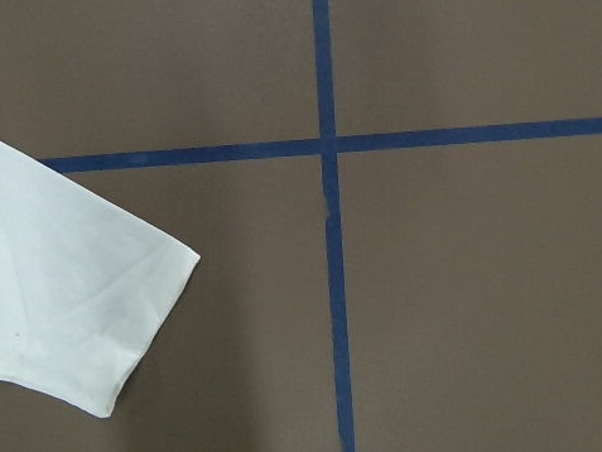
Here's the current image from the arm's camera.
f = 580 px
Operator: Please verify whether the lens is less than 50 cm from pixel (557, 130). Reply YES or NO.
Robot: YES.
